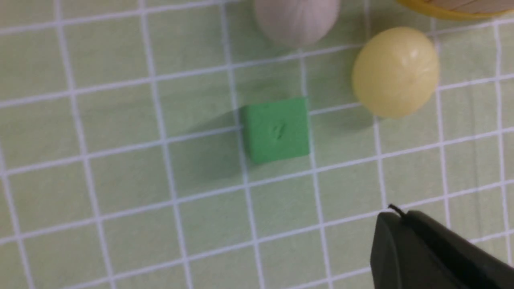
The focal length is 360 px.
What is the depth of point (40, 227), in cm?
23.1
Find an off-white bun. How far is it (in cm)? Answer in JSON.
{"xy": [297, 20], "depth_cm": 21.2}
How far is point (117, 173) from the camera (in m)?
0.234
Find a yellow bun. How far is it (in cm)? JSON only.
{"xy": [395, 72], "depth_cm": 21.9}
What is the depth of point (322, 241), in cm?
25.6
